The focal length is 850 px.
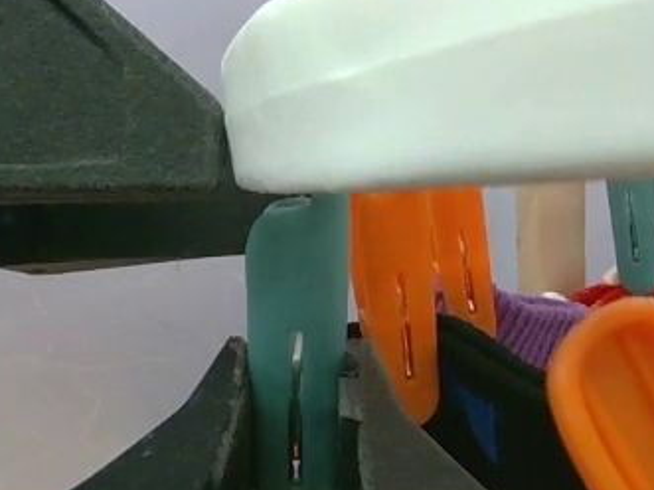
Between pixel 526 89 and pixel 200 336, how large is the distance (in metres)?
0.612

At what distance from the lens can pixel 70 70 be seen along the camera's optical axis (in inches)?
4.32

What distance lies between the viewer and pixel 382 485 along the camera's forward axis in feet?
0.278

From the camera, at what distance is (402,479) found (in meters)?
0.087

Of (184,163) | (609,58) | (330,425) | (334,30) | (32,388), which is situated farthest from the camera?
(32,388)

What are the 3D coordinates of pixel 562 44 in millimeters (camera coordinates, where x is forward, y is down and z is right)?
(66, -16, 18)

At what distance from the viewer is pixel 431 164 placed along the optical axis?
0.079 meters

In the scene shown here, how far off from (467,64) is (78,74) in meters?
0.057

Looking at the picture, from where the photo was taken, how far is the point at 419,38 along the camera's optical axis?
0.077 metres

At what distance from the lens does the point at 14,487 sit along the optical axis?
0.611m

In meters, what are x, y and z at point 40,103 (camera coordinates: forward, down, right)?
(0.110, -0.018, -0.037)

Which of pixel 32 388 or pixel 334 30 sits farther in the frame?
pixel 32 388

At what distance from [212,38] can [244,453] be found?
1.777 ft

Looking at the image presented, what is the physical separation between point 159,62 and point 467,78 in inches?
1.95

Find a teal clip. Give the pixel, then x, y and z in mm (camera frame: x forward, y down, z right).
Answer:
[297,356], at (126, 16, -4)

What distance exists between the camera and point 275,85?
0.097m

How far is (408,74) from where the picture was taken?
79 millimetres

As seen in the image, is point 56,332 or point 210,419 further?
point 56,332
